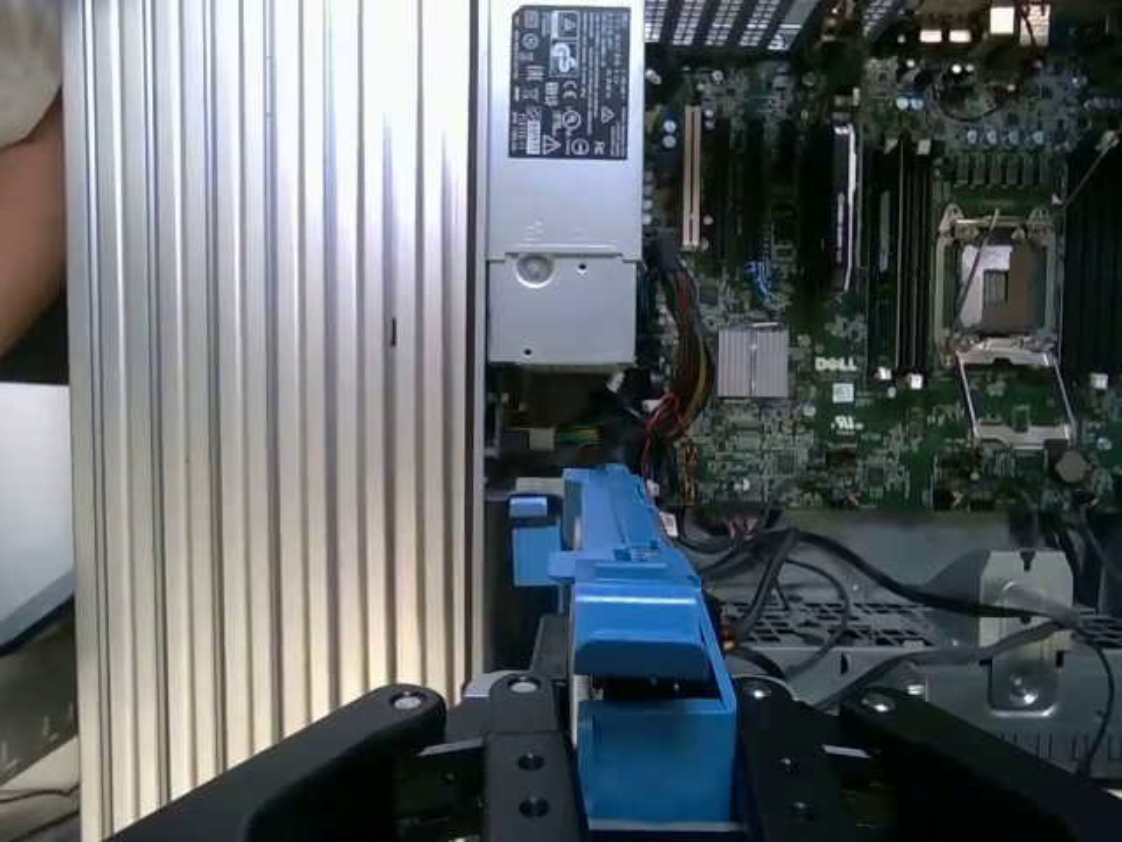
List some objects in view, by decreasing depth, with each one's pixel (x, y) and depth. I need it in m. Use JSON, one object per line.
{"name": "black cable", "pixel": [745, 553], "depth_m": 0.446}
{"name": "black cable", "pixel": [1059, 530], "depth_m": 0.442}
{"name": "green motherboard", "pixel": [842, 428], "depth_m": 0.440}
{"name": "black cable", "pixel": [726, 542], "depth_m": 0.436}
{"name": "black cable", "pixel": [744, 627], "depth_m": 0.397}
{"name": "black cable", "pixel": [752, 655], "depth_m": 0.366}
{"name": "black cable", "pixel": [959, 655], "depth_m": 0.329}

